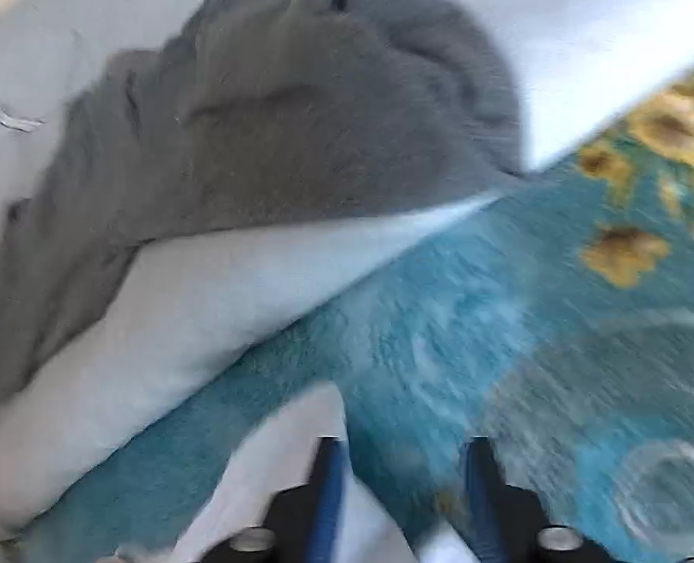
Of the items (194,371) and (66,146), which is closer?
(194,371)

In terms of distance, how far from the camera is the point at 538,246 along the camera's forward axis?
18.1cm

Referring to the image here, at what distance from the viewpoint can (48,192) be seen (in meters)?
0.373

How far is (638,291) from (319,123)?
0.472ft

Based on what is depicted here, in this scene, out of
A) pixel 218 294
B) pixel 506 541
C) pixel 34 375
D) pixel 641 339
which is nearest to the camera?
pixel 506 541

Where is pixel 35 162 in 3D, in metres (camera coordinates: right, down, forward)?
(-0.392, -0.156, 0.483)

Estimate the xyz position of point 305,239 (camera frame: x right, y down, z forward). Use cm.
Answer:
(-1.8, -1.8, 19.8)

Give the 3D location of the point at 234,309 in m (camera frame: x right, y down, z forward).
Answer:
(-0.053, 0.013, 0.218)

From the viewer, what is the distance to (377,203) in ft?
0.590

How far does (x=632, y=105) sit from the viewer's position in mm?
169

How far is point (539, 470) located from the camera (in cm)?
15.0

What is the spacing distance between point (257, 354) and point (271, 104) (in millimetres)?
126

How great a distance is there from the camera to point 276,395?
0.746 ft

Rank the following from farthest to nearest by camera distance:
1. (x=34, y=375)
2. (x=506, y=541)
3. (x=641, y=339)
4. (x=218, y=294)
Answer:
(x=34, y=375) → (x=218, y=294) → (x=641, y=339) → (x=506, y=541)

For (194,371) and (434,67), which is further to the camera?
(194,371)

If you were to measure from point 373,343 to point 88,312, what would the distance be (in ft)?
0.633

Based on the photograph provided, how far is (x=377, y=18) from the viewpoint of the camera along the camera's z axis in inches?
6.90

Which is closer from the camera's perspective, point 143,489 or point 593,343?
point 593,343

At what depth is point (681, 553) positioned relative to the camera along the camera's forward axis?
10.9 cm

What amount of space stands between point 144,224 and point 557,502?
0.254 metres

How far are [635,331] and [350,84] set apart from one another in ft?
0.470

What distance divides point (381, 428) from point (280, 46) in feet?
0.579

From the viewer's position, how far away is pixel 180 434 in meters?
0.254
